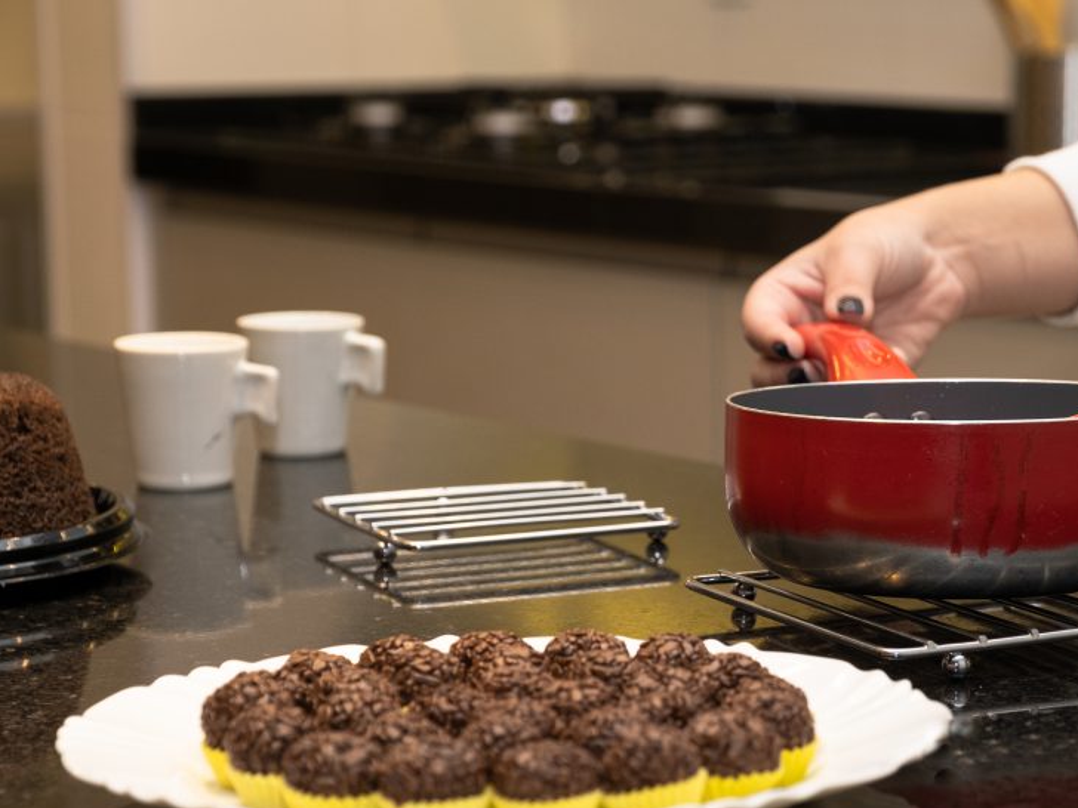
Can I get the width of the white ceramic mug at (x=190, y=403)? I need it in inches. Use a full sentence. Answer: Measured across, the white ceramic mug at (x=190, y=403) comes to 3.1 inches.
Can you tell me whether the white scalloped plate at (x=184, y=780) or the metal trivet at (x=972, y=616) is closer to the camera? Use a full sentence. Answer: In the comparison between the white scalloped plate at (x=184, y=780) and the metal trivet at (x=972, y=616), the closer to the camera is the white scalloped plate.
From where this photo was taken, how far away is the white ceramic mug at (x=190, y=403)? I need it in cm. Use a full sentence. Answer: Seen from the camera, the white ceramic mug at (x=190, y=403) lies at a depth of 158.5 centimetres.
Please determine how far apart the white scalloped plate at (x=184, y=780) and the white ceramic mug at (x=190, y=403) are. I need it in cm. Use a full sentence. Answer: The direct distance between the white scalloped plate at (x=184, y=780) and the white ceramic mug at (x=190, y=403) works out to 64.8 centimetres.
